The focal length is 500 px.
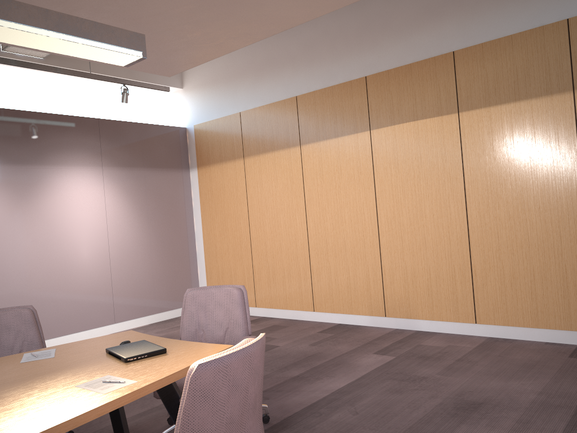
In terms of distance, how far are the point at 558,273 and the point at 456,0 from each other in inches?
118

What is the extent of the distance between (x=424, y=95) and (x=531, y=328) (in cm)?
269

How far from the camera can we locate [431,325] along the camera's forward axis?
18.5 ft

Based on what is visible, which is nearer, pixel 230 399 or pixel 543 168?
pixel 230 399

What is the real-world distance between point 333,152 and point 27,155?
387 cm

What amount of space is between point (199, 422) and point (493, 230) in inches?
167

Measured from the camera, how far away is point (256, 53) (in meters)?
7.16

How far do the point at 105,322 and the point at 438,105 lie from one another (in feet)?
17.0

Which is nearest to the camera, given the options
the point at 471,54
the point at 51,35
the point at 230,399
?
the point at 230,399

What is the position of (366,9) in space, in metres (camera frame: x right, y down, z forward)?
(0.93, -2.48, 5.98)

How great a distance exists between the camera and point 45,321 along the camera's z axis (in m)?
6.34

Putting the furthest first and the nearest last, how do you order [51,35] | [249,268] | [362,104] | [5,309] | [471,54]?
1. [249,268]
2. [362,104]
3. [471,54]
4. [5,309]
5. [51,35]

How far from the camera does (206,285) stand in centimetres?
813

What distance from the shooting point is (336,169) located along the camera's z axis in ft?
20.9

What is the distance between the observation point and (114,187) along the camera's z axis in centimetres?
719

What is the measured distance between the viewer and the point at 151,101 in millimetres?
8165

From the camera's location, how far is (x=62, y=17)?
8.23ft

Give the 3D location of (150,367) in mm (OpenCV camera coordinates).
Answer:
(-671, 731, 2424)

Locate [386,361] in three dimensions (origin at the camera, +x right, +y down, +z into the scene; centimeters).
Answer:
(92, 136, 470)

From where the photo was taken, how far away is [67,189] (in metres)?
6.67

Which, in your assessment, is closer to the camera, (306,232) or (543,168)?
(543,168)

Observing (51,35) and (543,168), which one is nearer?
(51,35)

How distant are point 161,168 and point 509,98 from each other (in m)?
5.08
